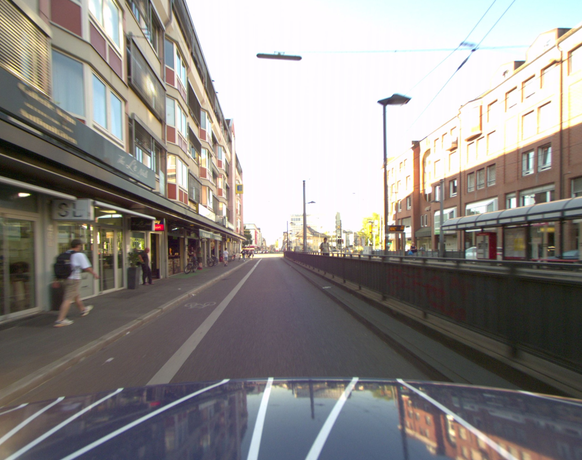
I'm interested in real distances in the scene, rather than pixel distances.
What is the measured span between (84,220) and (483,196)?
110 ft

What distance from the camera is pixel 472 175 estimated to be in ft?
99.0

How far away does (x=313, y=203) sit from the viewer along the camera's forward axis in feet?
62.6

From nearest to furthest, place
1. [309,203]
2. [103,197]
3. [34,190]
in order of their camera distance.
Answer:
[34,190]
[103,197]
[309,203]

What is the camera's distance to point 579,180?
20513 mm

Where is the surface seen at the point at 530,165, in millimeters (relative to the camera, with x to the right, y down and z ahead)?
(20615, -5454, 24359)

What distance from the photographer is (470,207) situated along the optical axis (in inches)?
1149

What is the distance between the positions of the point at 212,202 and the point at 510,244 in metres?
20.2

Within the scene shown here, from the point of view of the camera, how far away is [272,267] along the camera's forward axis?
21.6 metres

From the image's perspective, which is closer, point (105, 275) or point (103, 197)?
point (103, 197)

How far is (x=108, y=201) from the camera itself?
673 cm

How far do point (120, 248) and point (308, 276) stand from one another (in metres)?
8.40

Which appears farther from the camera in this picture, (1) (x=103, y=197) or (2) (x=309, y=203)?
(2) (x=309, y=203)

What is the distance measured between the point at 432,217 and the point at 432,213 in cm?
50

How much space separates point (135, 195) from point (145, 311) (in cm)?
366

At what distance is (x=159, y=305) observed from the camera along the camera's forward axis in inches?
272

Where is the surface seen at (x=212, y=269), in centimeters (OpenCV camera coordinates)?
(-629, 312, 1906)

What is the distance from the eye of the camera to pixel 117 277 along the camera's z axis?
8358 mm

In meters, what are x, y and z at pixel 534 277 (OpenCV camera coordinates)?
(9.97, 2.03, 11.15)

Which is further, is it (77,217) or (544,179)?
(544,179)

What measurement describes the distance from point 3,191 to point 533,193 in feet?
105

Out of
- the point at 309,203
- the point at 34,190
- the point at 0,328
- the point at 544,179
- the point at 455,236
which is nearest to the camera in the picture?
the point at 0,328

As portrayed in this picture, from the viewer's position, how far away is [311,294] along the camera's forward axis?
8.82 metres
